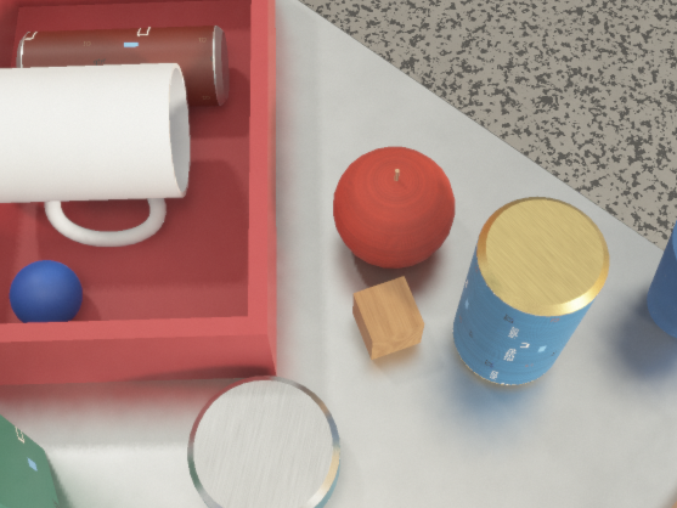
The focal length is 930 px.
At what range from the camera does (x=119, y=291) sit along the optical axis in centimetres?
58.7

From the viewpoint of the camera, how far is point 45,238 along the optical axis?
603mm

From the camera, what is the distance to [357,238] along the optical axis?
0.552 m

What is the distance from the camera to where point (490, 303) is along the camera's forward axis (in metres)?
0.473

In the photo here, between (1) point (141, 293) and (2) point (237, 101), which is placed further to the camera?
(2) point (237, 101)

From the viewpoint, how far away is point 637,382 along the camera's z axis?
0.563 metres

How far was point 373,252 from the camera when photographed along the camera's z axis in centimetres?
55.4

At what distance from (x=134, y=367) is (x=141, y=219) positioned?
0.112m

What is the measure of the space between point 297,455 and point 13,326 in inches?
6.65

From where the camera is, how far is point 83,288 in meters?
0.588

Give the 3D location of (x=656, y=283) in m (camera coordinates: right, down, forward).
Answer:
(0.188, 0.018, 0.554)

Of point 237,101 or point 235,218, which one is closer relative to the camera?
point 235,218

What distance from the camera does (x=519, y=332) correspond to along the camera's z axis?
1.576 ft

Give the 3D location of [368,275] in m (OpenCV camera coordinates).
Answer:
(0.019, 0.014, 0.594)

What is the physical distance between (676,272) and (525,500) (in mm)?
153

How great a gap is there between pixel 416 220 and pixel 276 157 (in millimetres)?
134

